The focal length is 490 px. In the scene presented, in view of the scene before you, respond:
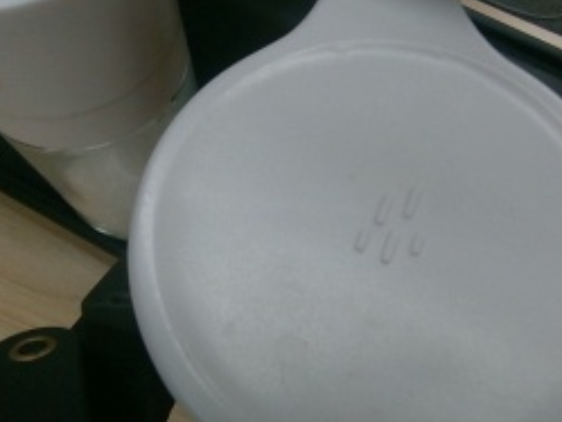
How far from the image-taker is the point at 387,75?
3.11 inches

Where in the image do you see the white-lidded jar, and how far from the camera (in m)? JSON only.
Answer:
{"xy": [25, 34], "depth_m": 0.096}

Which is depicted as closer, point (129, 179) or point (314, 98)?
point (314, 98)

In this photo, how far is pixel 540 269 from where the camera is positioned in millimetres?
66

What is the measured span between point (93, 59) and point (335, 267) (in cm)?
7.4

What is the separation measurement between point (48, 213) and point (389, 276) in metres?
0.18

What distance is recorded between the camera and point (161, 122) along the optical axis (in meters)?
0.14

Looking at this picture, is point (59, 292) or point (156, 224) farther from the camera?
point (59, 292)

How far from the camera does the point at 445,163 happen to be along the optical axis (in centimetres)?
7.3

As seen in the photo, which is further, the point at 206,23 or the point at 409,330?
the point at 206,23

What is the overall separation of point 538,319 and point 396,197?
0.03 m

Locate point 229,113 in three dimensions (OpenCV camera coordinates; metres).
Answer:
(-0.008, -0.015, 0.078)

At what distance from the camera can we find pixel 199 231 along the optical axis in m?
0.07

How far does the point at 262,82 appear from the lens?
80mm

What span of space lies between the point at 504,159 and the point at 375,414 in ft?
0.14

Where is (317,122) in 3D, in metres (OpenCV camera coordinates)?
(0.006, -0.014, 0.077)

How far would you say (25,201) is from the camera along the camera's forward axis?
0.21 m

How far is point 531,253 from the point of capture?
6.7 centimetres
